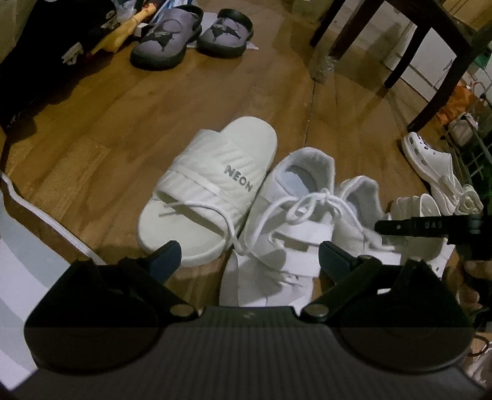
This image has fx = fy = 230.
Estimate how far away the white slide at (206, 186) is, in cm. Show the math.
Real span ≈ 9.5 cm
Opposite edges: (169, 167), (248, 209)
Apparent span = √((248 − 169)² + (209 − 167)²) = 89 px
Depth = focal length × real span / apparent span = 230 × 9.5 / 89 = 24.6 cm
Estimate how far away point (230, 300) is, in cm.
20.8
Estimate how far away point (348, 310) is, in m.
0.060
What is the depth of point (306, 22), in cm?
103.0
